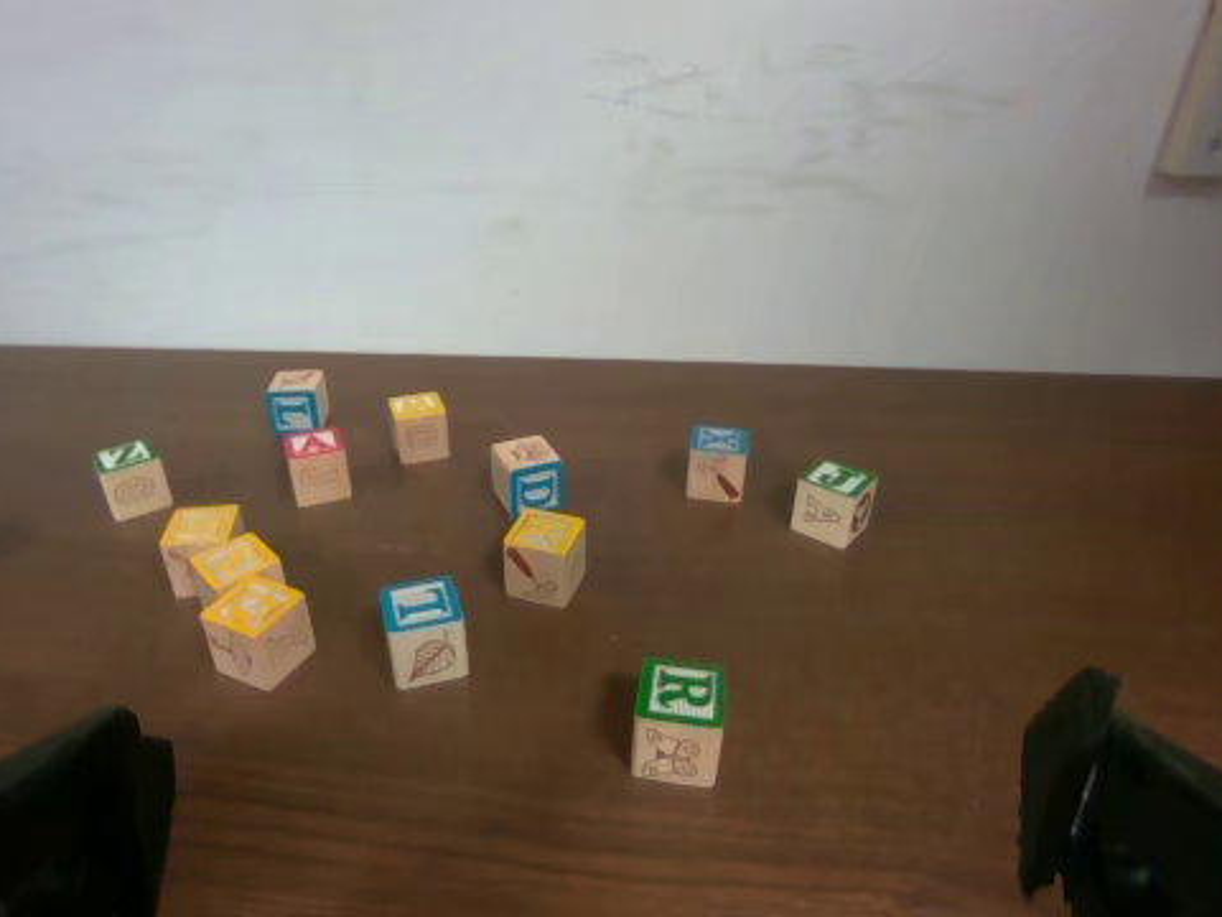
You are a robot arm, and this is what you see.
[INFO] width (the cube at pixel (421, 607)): 0.030m
